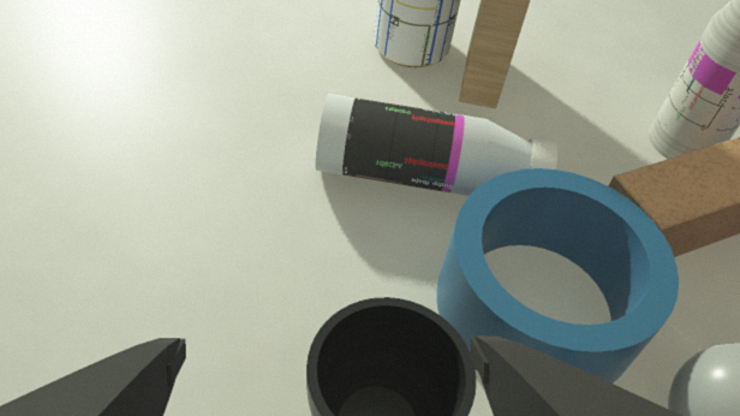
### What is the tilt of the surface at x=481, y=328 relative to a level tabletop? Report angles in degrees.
90

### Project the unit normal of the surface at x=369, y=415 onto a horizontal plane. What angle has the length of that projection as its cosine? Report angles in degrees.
90

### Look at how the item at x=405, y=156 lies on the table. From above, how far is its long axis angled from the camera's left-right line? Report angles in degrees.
8

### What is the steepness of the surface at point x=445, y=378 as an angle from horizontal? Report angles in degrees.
81

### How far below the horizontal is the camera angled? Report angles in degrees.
50

